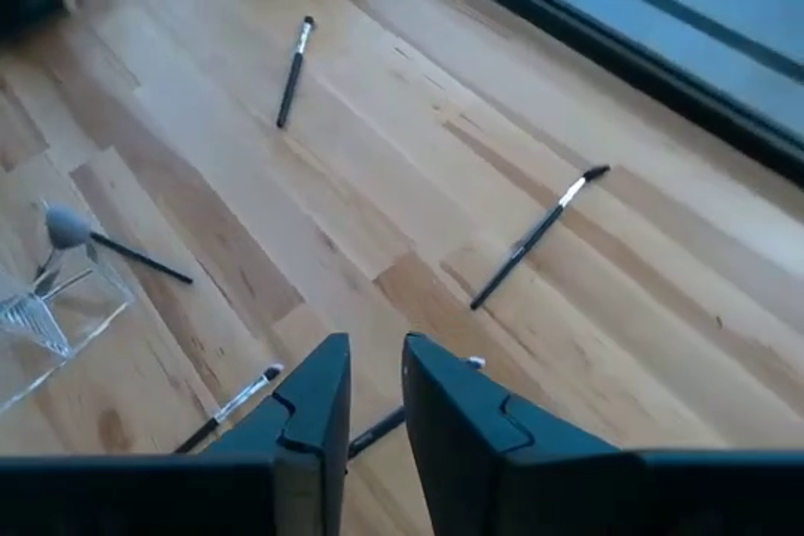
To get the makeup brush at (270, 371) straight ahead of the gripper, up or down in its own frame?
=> down
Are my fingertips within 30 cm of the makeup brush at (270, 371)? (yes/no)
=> yes
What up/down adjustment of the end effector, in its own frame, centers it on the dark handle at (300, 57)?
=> 8.2 cm up
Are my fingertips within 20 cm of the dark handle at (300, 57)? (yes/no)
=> no
